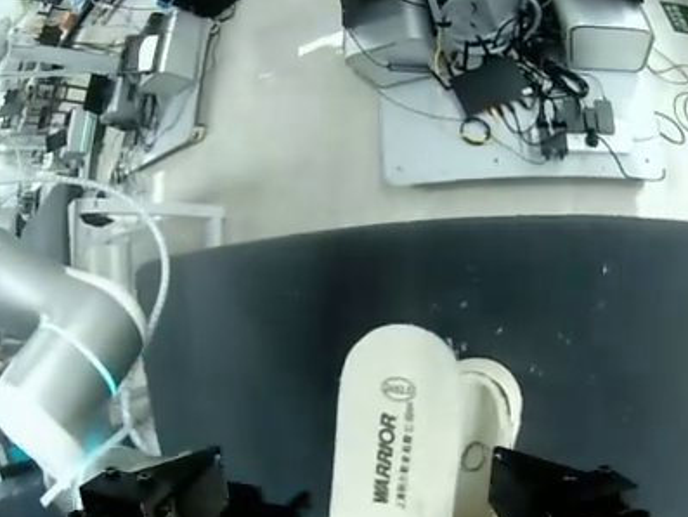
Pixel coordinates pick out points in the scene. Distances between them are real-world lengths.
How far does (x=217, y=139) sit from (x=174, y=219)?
0.451 metres

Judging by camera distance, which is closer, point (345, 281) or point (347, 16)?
point (345, 281)

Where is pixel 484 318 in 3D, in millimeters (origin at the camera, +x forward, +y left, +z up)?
(288, -117, -47)

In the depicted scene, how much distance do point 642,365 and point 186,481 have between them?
12.37 inches

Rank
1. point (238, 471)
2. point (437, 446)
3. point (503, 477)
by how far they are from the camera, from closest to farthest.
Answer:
point (503, 477)
point (437, 446)
point (238, 471)

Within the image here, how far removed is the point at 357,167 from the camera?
1.191 metres

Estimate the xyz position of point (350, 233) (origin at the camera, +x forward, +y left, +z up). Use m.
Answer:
(0.359, -0.007, 0.025)

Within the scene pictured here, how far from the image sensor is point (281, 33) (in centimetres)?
140.2

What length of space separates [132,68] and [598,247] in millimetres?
1835

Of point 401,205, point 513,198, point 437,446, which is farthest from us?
point 401,205

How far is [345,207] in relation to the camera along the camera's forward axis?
1218 millimetres

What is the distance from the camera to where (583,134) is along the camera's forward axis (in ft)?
2.402

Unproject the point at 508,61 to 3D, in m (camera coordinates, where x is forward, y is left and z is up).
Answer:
(0.822, -0.428, 0.557)

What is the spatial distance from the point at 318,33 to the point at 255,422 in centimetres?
143.1

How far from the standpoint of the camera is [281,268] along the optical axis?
0.404 meters

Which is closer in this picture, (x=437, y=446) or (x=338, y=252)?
(x=437, y=446)

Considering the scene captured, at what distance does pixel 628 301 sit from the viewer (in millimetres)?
225

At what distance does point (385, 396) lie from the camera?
17.2 centimetres

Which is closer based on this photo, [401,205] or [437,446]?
[437,446]

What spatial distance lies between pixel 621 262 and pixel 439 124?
83.2cm

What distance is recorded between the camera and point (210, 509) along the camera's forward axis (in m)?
0.078

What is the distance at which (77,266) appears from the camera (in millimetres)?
954

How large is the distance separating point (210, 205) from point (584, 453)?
1.636 meters
